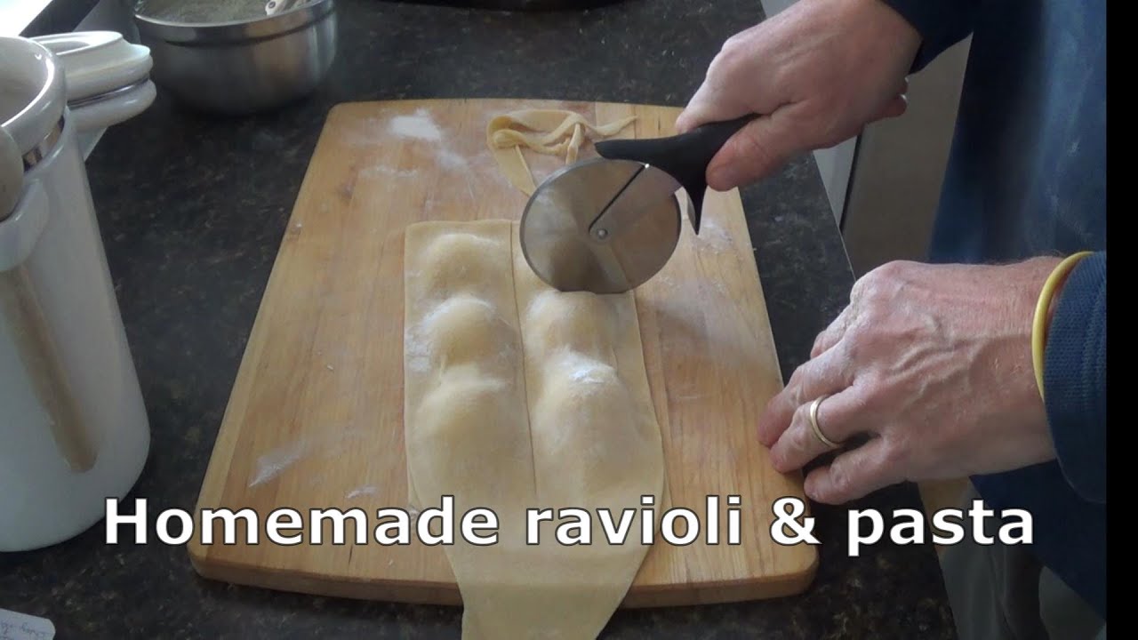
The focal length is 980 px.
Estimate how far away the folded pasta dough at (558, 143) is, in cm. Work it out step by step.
Edge pixels: (520, 192), (633, 115)
True span: about 15.3 cm
Span in pixels = sqrt((633 - 520)^2 + (192 - 115)^2) = 137 px
Distance from the camera = focal length * true span / span in pixels = 980 * 15.3 / 137 = 109.4 cm
